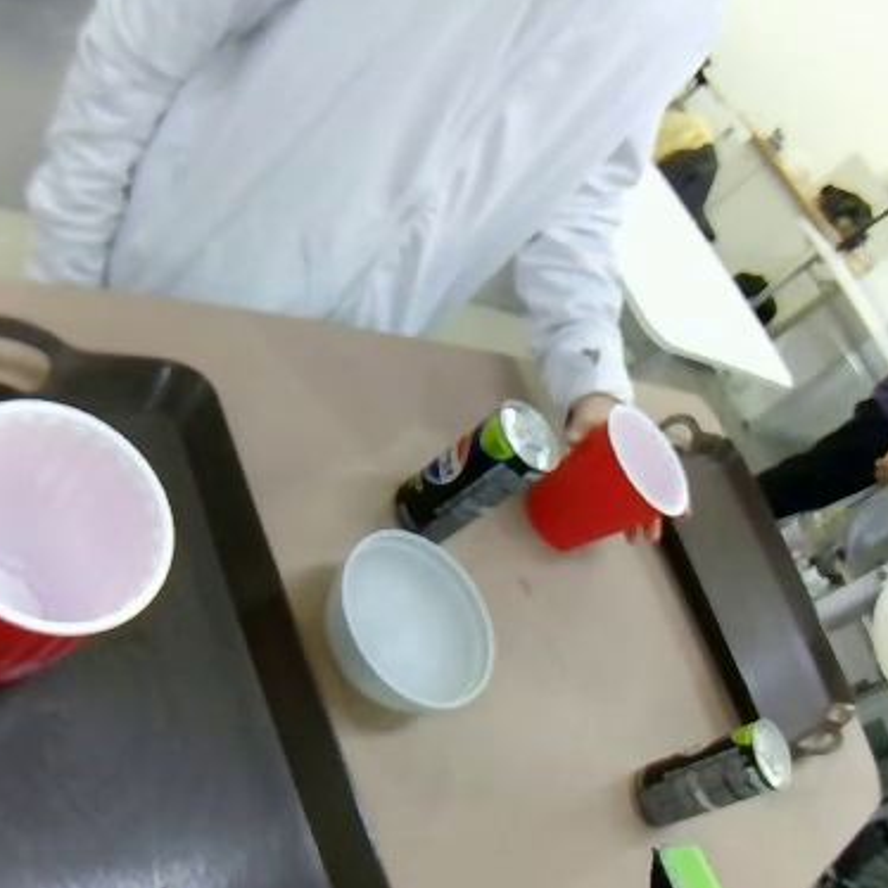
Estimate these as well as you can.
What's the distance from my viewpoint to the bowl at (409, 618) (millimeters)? approx. 548 millimeters
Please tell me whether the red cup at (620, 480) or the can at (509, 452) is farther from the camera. the red cup
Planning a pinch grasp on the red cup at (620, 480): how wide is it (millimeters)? approx. 128 millimeters
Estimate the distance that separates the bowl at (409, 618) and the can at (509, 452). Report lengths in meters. approx. 0.122 meters
